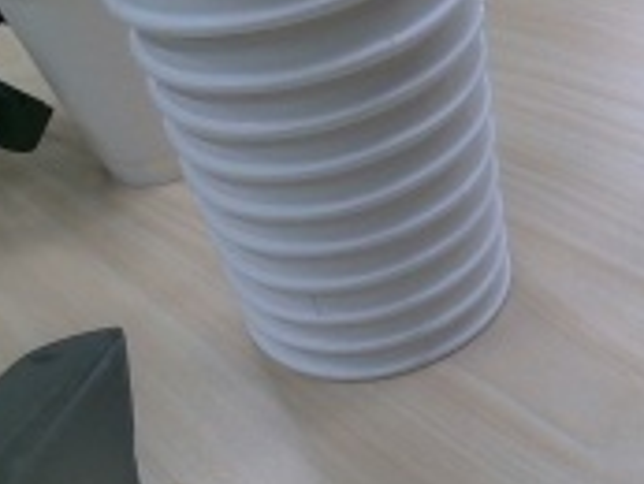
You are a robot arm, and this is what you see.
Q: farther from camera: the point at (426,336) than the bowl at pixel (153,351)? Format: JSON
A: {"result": null}
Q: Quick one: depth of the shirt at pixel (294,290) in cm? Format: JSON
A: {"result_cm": null}
Q: Point to a single cup. Format: JSON
A: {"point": [76, 42]}
